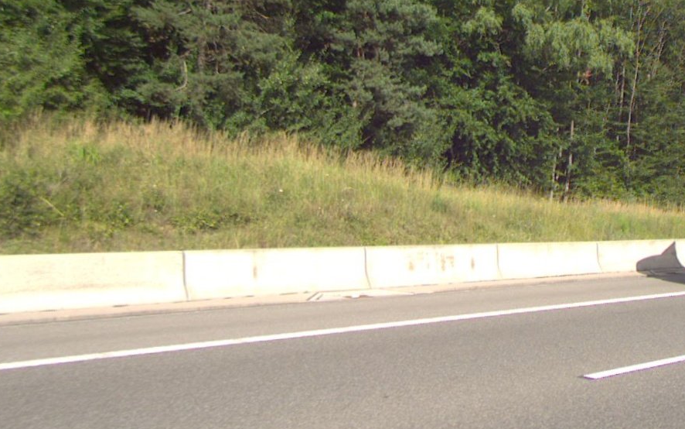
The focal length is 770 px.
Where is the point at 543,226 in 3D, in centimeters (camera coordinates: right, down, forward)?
(626, 36, 2319)

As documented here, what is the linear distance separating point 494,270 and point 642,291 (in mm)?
3306

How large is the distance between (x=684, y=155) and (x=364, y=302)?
178 ft

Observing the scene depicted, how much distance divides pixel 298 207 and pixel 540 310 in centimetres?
751

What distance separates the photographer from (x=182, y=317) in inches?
442

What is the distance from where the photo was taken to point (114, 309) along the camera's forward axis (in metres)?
11.6

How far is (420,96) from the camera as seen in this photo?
3412cm

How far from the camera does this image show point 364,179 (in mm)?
20677

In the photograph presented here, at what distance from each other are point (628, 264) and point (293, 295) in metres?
9.91

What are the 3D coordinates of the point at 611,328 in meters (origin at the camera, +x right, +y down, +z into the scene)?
(3.50, 1.43, 9.59)

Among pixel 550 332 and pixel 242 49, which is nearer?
pixel 550 332

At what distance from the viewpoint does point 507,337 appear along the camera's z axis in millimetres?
9091

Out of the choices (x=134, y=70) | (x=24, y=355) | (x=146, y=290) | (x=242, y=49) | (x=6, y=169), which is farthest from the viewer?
(x=134, y=70)

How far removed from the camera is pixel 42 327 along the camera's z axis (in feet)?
34.1

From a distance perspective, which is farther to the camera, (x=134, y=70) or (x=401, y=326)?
(x=134, y=70)

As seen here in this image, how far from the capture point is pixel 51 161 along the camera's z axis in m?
16.8

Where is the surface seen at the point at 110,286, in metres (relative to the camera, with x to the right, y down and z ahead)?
(-3.43, 1.05, 12.18)

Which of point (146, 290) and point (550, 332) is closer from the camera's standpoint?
point (550, 332)

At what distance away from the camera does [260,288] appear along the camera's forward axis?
43.8 ft

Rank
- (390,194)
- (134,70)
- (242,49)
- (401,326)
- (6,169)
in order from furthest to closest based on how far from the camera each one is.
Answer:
(134,70) → (242,49) → (390,194) → (6,169) → (401,326)

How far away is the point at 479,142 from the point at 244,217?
19814 millimetres

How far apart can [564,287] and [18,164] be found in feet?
35.9

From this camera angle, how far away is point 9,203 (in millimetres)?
15430
